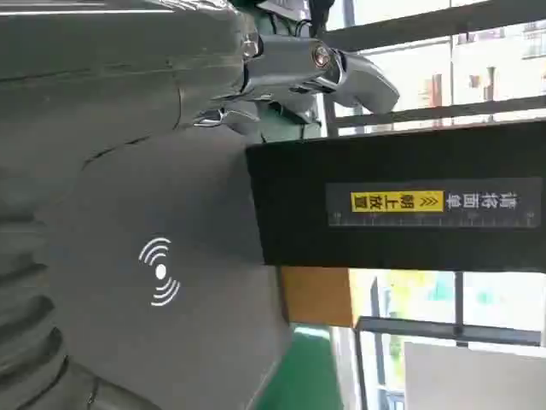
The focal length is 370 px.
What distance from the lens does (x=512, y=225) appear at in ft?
1.031

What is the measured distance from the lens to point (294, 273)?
1.712 feet

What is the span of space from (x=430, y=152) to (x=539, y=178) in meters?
0.095

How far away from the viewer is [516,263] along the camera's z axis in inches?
12.63

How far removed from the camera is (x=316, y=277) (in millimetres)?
513

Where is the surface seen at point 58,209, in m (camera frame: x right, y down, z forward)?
(-0.127, 0.003, 0.229)

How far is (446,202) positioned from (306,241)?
158 millimetres

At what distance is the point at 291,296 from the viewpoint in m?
0.532

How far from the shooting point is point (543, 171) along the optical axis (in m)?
0.291

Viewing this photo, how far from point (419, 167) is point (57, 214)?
0.292 metres

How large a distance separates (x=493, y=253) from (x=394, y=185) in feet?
0.372

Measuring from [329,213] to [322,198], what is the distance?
0.018 meters

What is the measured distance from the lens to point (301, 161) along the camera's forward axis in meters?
0.395

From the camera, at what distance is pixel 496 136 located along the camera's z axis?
0.302 m

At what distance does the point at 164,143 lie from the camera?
31.6 cm

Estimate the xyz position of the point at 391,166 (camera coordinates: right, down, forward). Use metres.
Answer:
(0.117, -0.037, 0.351)

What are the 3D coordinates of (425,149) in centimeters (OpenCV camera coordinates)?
(14.3, -5.2, 33.2)

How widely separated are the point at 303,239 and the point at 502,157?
219 mm
